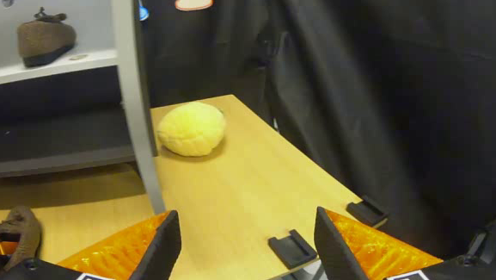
For the yellow ball, is its width over 360 millimeters?
(A) Yes (B) No
=> B
